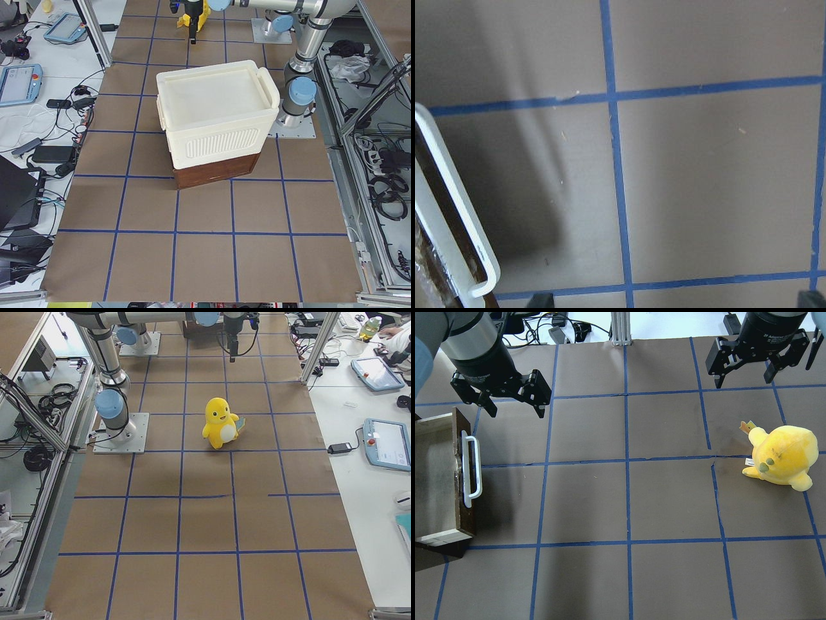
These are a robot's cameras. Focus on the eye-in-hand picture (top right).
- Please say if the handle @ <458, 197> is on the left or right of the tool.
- left
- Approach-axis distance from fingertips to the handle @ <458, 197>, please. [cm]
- 16.1 cm
